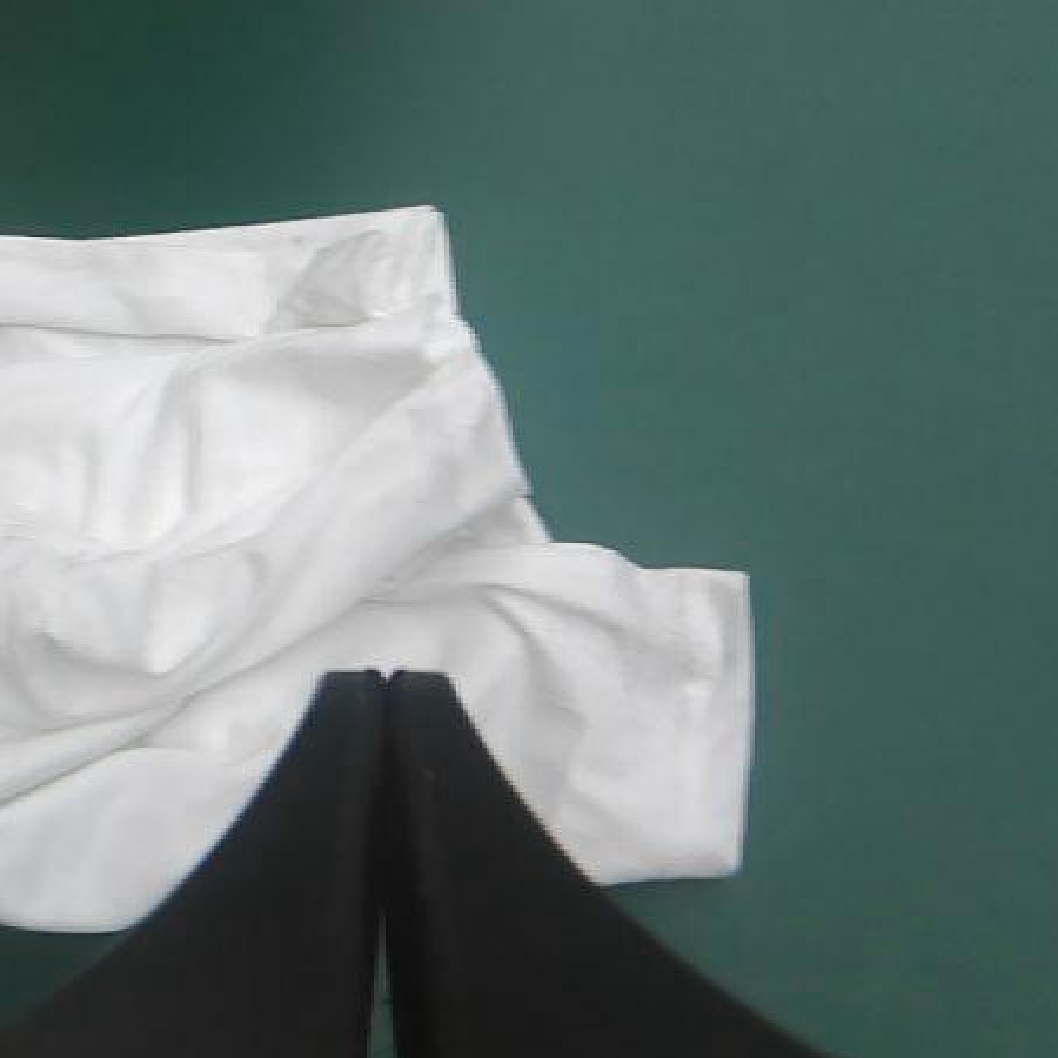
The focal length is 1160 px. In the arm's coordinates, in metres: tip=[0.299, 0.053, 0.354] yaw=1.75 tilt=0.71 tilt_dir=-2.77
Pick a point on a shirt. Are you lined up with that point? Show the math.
Shirt: at (92, 551)
Where the gripper would land, going straight down: (497, 820)
Offset right in the picture: about -0.138 m
Offset up in the picture: about 0.086 m
Picture right, in the arm's axes = (cos(yaw), sin(yaw)) = (cos(1.75), sin(1.75)) = (-0.178, 0.984)
Picture up, in the arm's axes = (-sin(yaw), cos(yaw)) = (-0.984, -0.178)
Move = offset right * picture right + offset up * picture up = -0.138 * (-0.178, 0.984) + 0.086 * (-0.984, -0.178) = (-0.060, -0.151) m
Target = tip + move = (0.299, 0.053) + (-0.060, -0.151) = (0.239, -0.098) m
Length of the move = sqrt((-0.060)^2 + (-0.151)^2) = 0.162 m
Lined up (within 0.02 m)? 0.162 >= 0.02, so no
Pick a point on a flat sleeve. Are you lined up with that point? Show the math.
Flat sleeve: at (654, 718)
Where the gripper would land, going straight down: (497, 820)
Offset right in the picture: about 0.051 m
Offset up in the picture: about 0.033 m
Picture right, in the arm's axes = (cos(yaw), sin(yaw)) = (cos(1.75), sin(1.75)) = (-0.178, 0.984)
Picture up, in the arm's axes = (-sin(yaw), cos(yaw)) = (-0.984, -0.178)
Move = offset right * picture right + offset up * picture up = 0.051 * (-0.178, 0.984) + 0.033 * (-0.984, -0.178) = (-0.042, 0.044) m
Target = tip + move = (0.299, 0.053) + (-0.042, 0.044) = (0.257, 0.097) m
Length of the move = sqrt((-0.042)^2 + 0.044^2) = 0.061 m
Lined up (within 0.02 m)? 0.061 >= 0.02, so no
